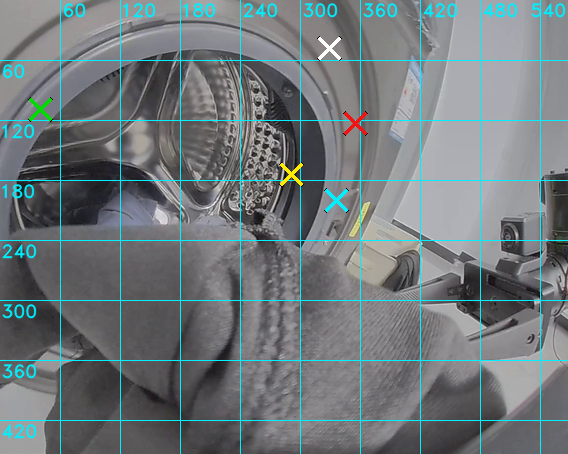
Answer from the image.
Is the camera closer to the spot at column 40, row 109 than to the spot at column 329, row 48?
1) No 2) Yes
2) Yes
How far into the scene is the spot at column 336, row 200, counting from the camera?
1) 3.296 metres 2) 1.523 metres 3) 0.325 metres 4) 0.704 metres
3) 0.325 metres
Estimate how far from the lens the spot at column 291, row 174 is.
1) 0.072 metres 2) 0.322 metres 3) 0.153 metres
2) 0.322 metres
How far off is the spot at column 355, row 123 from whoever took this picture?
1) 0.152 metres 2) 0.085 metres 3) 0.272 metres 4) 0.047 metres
3) 0.272 metres
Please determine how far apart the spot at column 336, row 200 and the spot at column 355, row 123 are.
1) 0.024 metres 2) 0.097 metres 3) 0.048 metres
2) 0.097 metres
